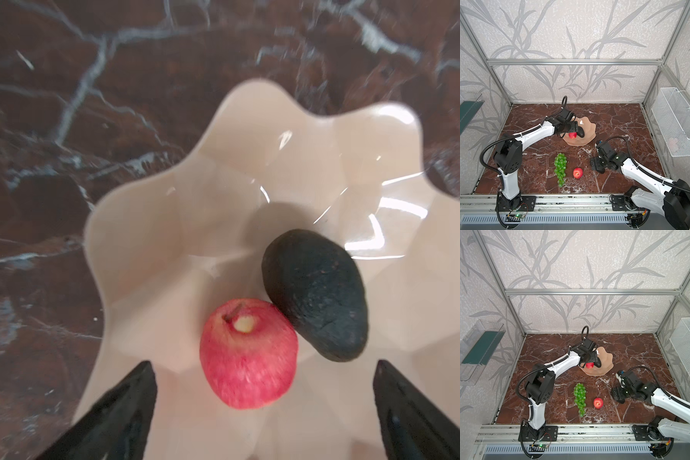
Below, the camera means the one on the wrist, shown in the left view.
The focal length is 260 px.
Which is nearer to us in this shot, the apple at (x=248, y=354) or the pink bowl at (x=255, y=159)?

the apple

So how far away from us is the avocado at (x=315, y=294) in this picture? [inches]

roughly 5 inches

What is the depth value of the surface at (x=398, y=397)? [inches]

roughly 3 inches

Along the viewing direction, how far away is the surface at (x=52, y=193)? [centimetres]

roughly 19 centimetres

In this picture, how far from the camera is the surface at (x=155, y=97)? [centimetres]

roughly 20 centimetres

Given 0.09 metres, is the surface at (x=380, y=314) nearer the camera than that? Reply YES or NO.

NO

